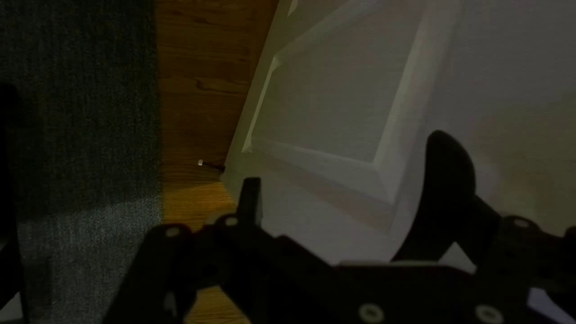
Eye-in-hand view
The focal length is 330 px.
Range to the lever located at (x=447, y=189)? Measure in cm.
15.2
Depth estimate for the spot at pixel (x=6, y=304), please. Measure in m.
0.824
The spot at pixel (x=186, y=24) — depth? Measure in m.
0.993
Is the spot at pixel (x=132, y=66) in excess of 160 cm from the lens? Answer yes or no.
no
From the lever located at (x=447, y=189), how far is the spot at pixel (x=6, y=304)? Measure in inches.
42.7
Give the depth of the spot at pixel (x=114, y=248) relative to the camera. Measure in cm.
97.4
